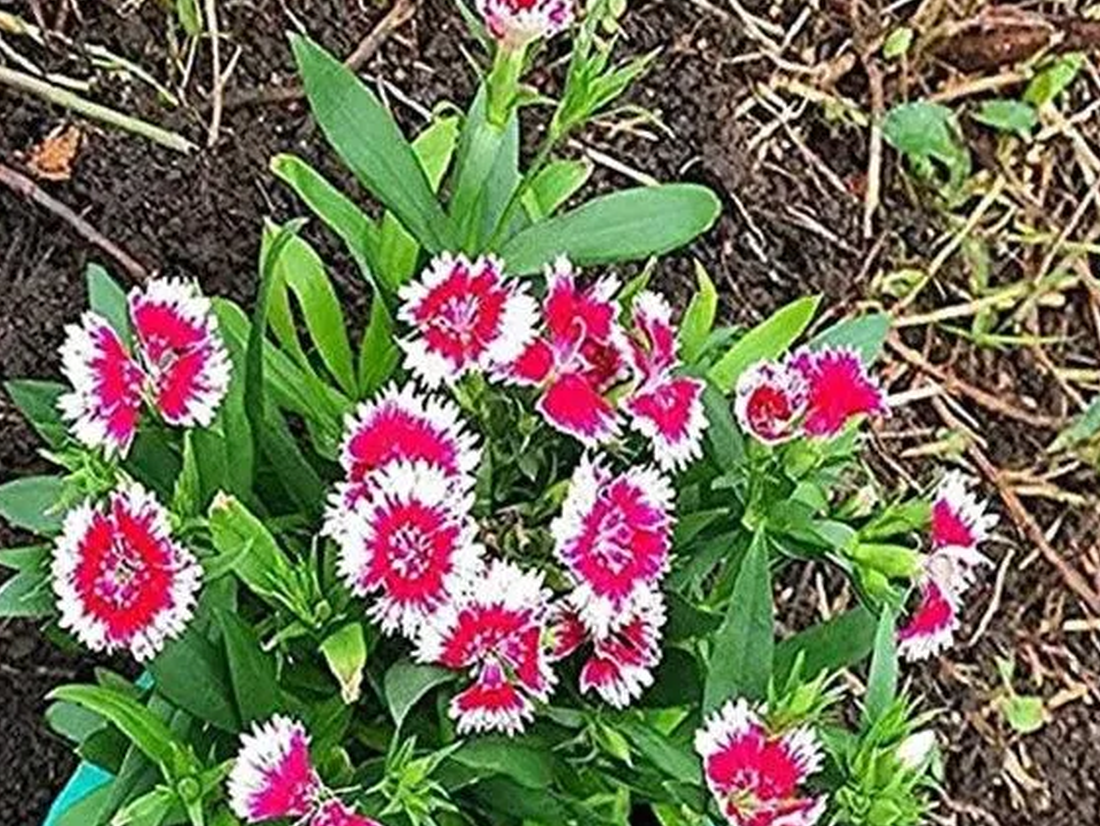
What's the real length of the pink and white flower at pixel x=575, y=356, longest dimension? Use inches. 1.8
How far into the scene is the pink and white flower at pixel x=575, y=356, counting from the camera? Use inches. 34.2
